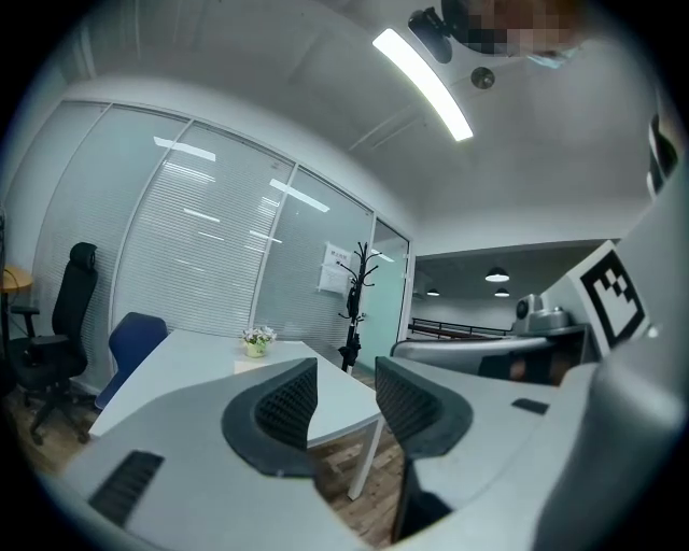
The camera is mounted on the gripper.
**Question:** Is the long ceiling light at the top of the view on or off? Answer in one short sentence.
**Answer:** The long ceiling light is on.

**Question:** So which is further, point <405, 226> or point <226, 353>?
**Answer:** point <405, 226>

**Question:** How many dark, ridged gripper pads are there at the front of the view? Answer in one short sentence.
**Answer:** There are two dark, ridged gripper pads.

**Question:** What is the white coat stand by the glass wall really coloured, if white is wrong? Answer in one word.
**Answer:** Black

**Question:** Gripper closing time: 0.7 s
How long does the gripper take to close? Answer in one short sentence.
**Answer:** The gripper takes 0.7 s to close.

